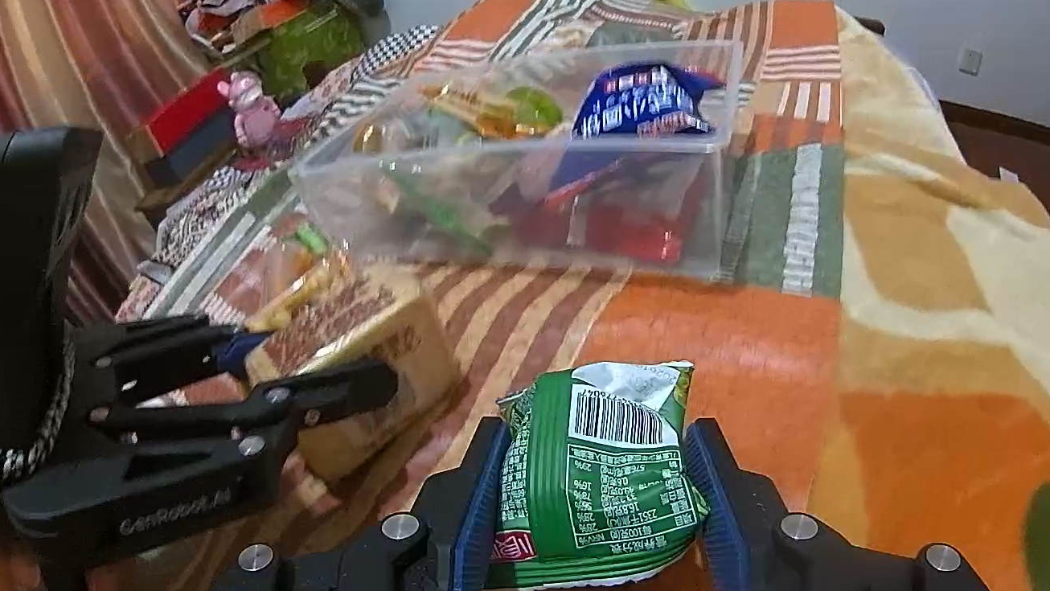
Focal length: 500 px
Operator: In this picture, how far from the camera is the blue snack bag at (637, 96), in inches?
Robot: Looks like 8.7 in.
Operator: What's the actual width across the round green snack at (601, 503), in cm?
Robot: roughly 3.8 cm
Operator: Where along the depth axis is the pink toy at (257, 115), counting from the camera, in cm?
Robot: It's about 90.9 cm away.
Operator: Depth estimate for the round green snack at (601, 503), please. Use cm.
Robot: I'd say 9.1 cm.
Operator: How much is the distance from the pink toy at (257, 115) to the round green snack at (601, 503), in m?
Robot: About 1.246 m.
